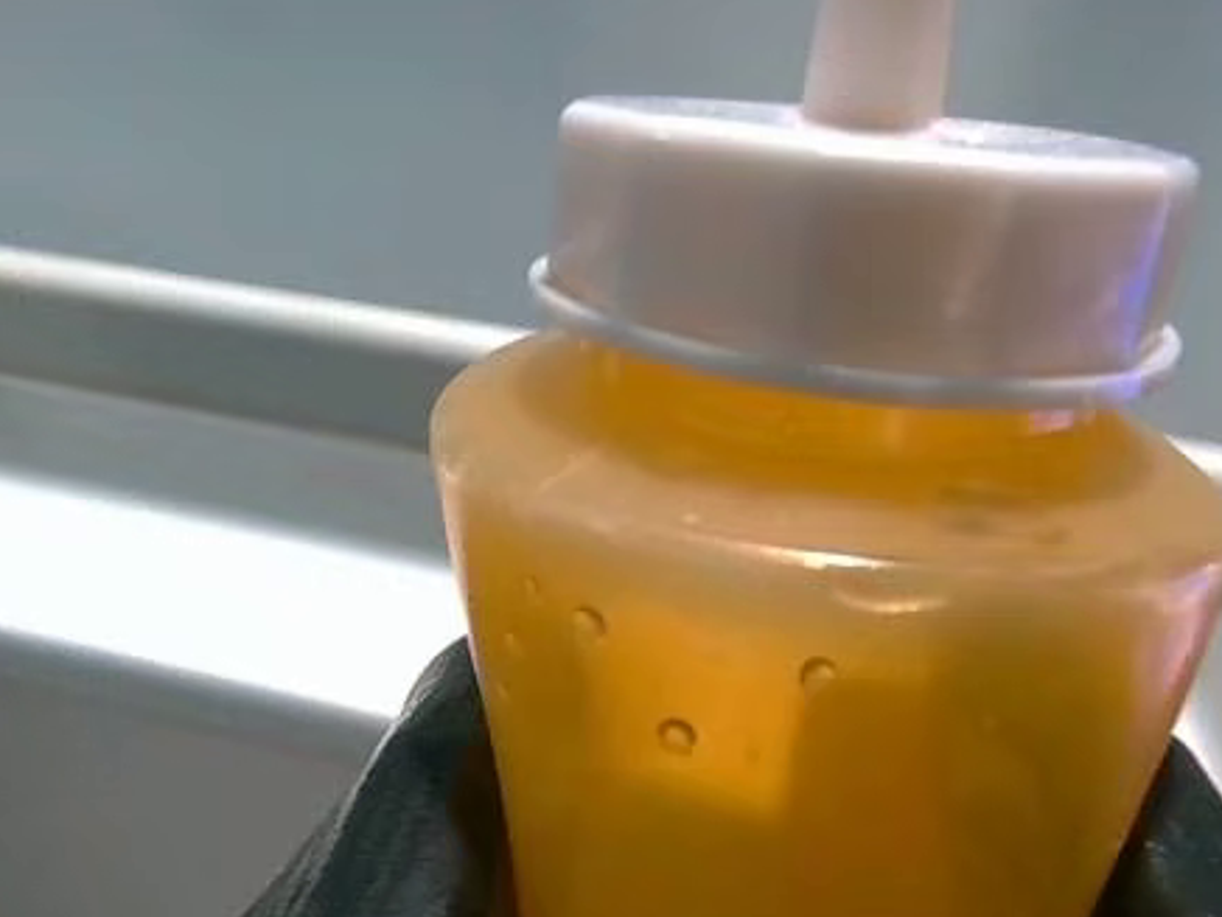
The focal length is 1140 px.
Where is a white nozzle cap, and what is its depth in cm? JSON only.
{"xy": [847, 242], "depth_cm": 5.5}
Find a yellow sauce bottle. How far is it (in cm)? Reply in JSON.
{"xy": [811, 520], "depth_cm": 5.6}
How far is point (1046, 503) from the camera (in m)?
0.061
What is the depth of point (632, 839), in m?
0.061
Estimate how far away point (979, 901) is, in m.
0.061
